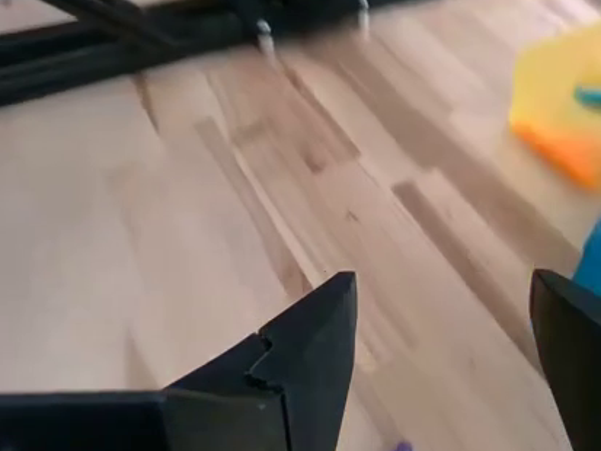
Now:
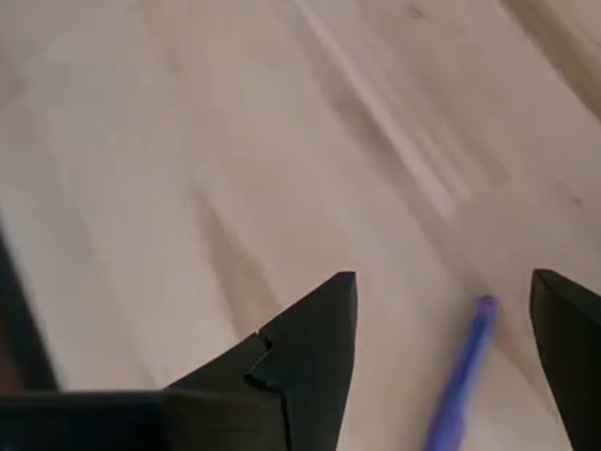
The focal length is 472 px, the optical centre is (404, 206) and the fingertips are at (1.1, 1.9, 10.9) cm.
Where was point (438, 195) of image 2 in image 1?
[362, 354]
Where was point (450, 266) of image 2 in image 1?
[369, 415]
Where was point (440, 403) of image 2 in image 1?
out of view
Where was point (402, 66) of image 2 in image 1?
[339, 253]
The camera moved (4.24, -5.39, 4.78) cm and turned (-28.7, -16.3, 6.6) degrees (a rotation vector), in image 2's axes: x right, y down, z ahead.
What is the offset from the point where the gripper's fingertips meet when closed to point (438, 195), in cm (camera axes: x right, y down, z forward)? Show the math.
Same point in image 1: (362, 354)
Lens distortion: small
Corrected for the turn = (362, 354) rotated by (28.7, 16.3, -6.6) degrees = (503, 107)
Parallax in y = 107 - 195 = -88 px
Pixels from centre = 107 - 206 = -99 px
Depth = (focal length * move down - pixels from centre * move ahead) / parallax = (472 * (-5.39) - (-99) * 4.78) / (-88) = (-2544.08 - (-473.22)) / (-88) = -2070.86 / (-88) = 23.5 cm
Right of the camera = (x - centre x) * depth / focal length = (438 - 404) * 23.5 / 472 = 1.7 cm
Down from the camera = (y - centre y) * depth / focal length = (195 - 206) * 23.5 / 472 = -0.5 cm
From the fingertips = (right, down, depth) - fingertips = (1.7, -0.5, 23.5) - (1.1, 1.9, 10.9) = (0.6, -2.4, 12.6) cm
Between the fingers? no
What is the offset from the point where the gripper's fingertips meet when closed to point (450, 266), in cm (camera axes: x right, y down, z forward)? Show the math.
Same point in image 1: (369, 415)
Lens distortion: small
Corrected for the turn = (369, 415) rotated by (28.7, 16.3, -6.6) degrees = (514, 162)
Parallax in y = 162 - 266 = -104 px
Pixels from centre = 162 - 206 = -44 px
Depth = (focal length * move down - pixels from centre * move ahead) / parallax = (472 * (-5.39) - (-44) * 4.78) / (-104) = (-2544.08 - (-210.32)) / (-104) = -2333.76 / (-104) = 22.4 cm
Right of the camera = (x - centre x) * depth / focal length = (450 - 404) * 22.4 / 472 = 2.2 cm
Down from the camera = (y - centre y) * depth / focal length = (266 - 206) * 22.4 / 472 = 2.8 cm
From the fingertips = (right, down, depth) - fingertips = (2.2, 2.8, 22.4) - (1.1, 1.9, 10.9) = (1.1, 0.9, 11.5) cm
Between the fingers? no
